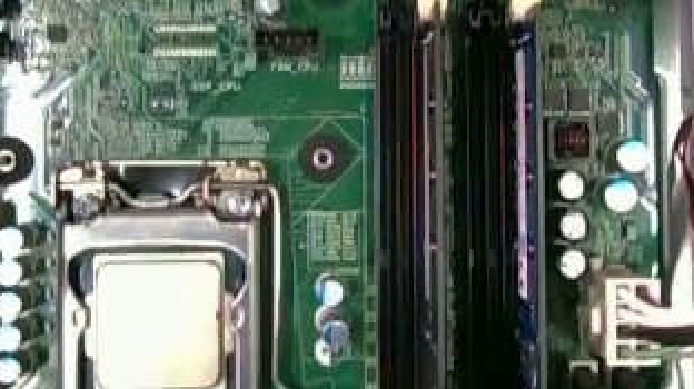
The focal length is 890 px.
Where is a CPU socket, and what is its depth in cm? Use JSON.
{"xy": [167, 267], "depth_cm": 20.3}
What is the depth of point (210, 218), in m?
0.205
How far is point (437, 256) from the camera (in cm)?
20.6
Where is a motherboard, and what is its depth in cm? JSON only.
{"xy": [90, 261], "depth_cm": 20.4}
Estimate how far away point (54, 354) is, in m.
0.204
